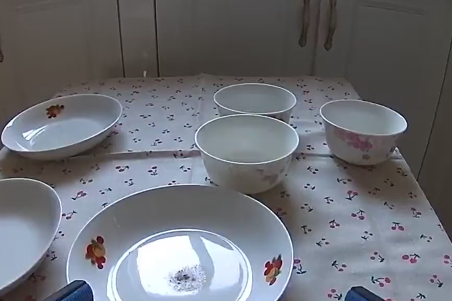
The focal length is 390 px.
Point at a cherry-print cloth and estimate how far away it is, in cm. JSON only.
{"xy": [363, 226], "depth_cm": 36.7}
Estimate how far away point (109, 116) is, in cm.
54.8
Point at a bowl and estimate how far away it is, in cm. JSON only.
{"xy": [246, 151], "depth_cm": 45.5}
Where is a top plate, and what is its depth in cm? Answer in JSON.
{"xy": [179, 264], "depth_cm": 32.8}
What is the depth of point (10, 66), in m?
0.878
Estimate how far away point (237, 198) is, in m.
0.357
